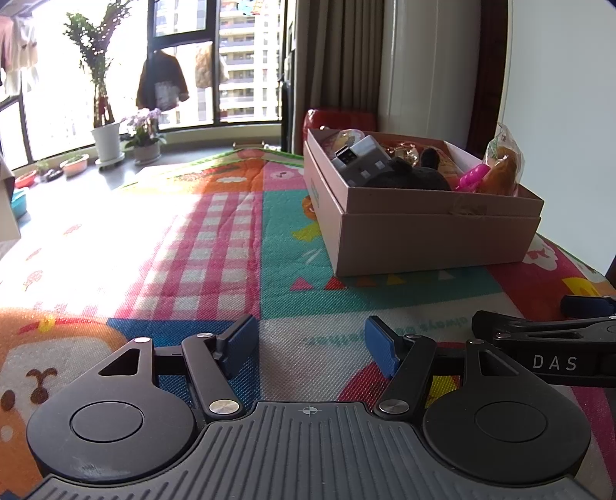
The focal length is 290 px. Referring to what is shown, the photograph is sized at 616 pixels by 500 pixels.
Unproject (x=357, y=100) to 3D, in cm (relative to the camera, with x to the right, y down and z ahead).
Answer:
(18.9, -58.6, 99.3)

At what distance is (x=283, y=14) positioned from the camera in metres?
2.01

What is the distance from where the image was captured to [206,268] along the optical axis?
0.21 metres

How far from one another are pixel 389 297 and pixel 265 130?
8.886 ft

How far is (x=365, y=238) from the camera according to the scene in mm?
186

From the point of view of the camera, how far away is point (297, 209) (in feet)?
0.95

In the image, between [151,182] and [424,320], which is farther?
[151,182]

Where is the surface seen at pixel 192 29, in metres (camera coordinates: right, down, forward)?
(-1.093, -2.097, 1.941)

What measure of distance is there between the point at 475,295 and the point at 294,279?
0.14 metres

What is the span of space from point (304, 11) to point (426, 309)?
3.587ft

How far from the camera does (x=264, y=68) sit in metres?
2.37

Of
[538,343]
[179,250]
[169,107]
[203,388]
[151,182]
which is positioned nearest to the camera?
[203,388]

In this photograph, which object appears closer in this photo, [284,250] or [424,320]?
[424,320]

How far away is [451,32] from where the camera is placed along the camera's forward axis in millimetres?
630

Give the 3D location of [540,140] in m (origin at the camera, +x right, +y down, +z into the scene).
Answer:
(0.552, -0.265, 0.480)

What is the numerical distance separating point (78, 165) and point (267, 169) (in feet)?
9.63

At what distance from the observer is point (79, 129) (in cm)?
215.5

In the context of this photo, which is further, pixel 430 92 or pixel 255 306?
pixel 430 92

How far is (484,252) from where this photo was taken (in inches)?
8.13

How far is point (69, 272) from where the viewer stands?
188 mm

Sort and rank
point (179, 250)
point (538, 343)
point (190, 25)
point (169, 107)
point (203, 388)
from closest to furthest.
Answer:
point (203, 388) → point (538, 343) → point (179, 250) → point (190, 25) → point (169, 107)

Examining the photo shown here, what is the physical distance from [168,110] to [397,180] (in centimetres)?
304.4

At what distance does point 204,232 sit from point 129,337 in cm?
12.4
